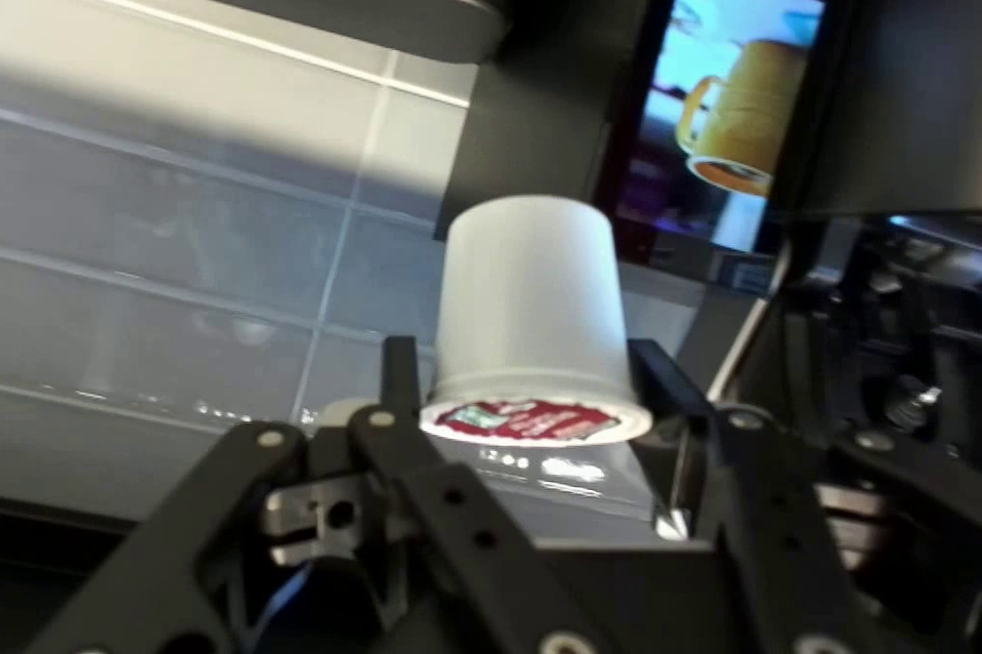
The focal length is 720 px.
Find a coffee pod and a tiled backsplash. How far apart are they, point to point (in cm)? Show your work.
Coffee pod: pixel (533, 372), depth ≈ 14.6 cm
Tiled backsplash: pixel (100, 257), depth ≈ 56.7 cm
Offset in the image plane ≈ 26.2 cm
Depth offset = 56.7 - 14.6 = 42.1 cm
Straight-line distance = √(offset in the image plane² + depth offset²) = √(26.2² + 42.1²) = 49.6 cm
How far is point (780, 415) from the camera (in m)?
0.261
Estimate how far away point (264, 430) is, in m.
0.117
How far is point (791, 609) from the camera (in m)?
0.073
